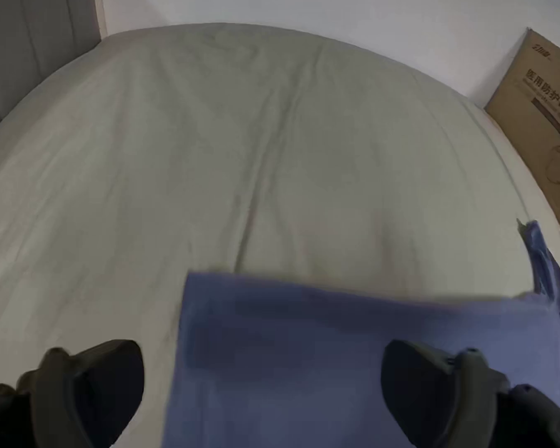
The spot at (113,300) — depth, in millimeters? 120 millimetres
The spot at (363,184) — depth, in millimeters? 215 millimetres
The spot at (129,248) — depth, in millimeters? 140 millimetres
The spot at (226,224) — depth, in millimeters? 165 millimetres
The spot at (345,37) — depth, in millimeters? 596 millimetres
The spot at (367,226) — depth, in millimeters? 188 millimetres
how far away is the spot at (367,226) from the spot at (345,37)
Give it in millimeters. 743 millimetres
